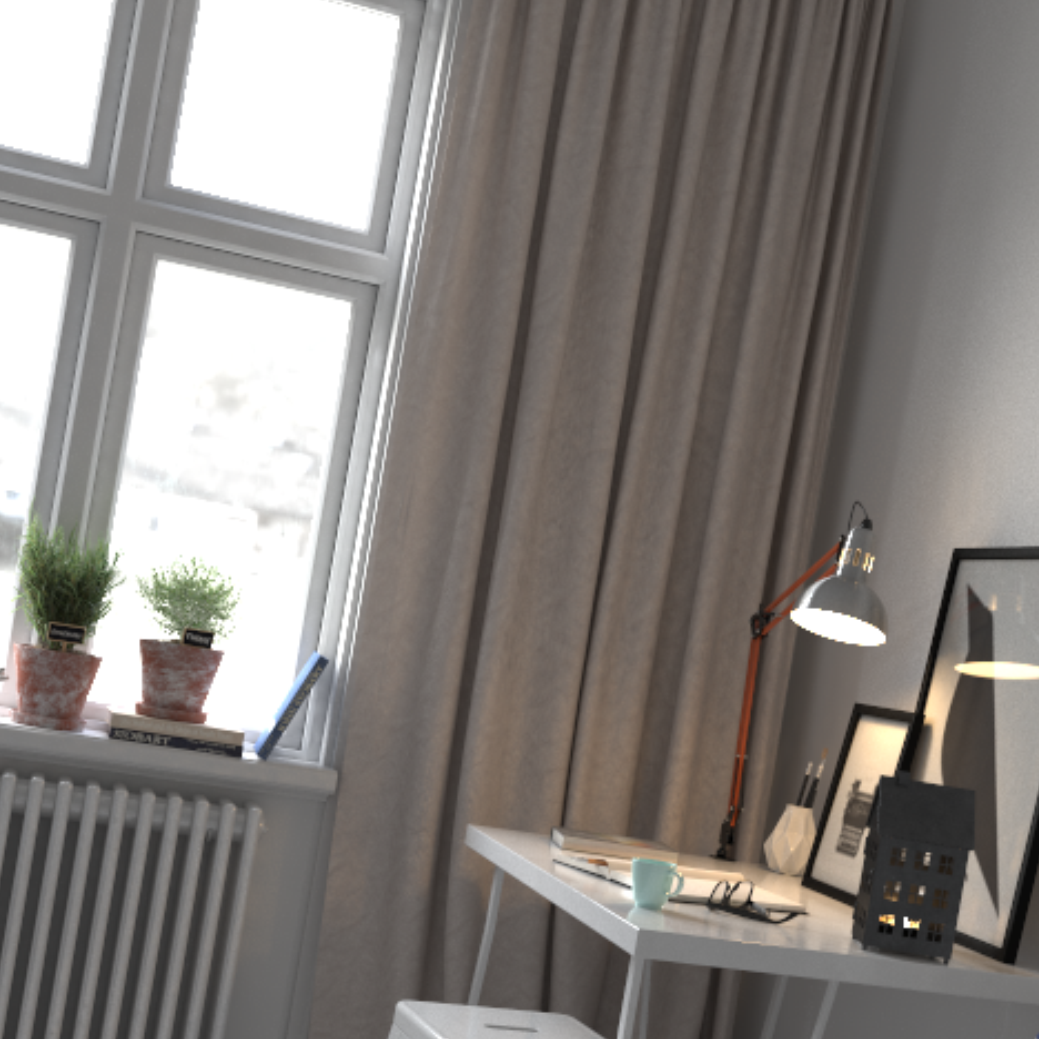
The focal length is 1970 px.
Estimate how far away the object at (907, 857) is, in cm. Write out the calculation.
Opposite edges: (931, 783), (897, 954)
Physical size: about 24.4 cm
Apparent size = sqrt((931 - 897)^2 + (954 - 783)^2) = 174 px
Distance from the camera = focal length * physical size / apparent size = 1970 * 24.4 / 174 = 276.3 cm
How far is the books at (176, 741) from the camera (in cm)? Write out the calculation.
Opposite edges: (110, 726), (243, 745)
Physical size: about 25.0 cm
Apparent size = sqrt((243 - 110)^2 + (745 - 726)^2) = 134 px
Distance from the camera = focal length * physical size / apparent size = 1970 * 25.0 / 134 = 367.5 cm
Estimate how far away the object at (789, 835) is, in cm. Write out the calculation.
Opposite edges: (801, 806), (780, 874)
Physical size: about 13.1 cm
Apparent size = sqrt((801 - 780)^2 + (874 - 806)^2) = 71 px
Distance from the camera = focal length * physical size / apparent size = 1970 * 13.1 / 71 = 363.5 cm
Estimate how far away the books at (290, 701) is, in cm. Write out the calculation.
Opposite edges: (323, 654), (257, 758)
Physical size: about 23.2 cm
Apparent size = sqrt((323 - 257)^2 + (758 - 654)^2) = 123 px
Distance from the camera = focal length * physical size / apparent size = 1970 * 23.2 / 123 = 371.6 cm
